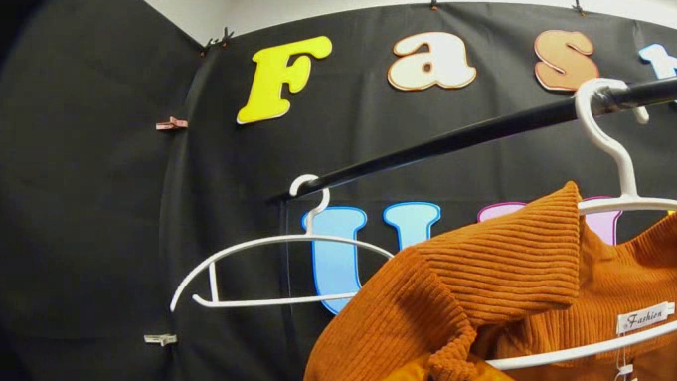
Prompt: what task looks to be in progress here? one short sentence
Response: Clothing is being hung on a rack using hangers.

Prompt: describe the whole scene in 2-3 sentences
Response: A dark rod runs across the view with two white hangers on it, one empty on the left and one on the right holding an orange-brown ribbed garment. Behind it is a black cloth backdrop with colourful cut-out letters in two rows. A few small clips are attached to the cloth, and a pale wall shows at the top.

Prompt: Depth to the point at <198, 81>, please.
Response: Roughly 104.2 cm.

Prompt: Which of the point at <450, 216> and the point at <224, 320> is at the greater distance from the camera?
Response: The point at <224, 320>.

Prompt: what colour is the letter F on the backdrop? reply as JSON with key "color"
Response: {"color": "yellow"}

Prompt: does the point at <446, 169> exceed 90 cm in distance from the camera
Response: No.

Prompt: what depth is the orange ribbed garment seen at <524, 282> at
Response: Roughly 10.2 cm.

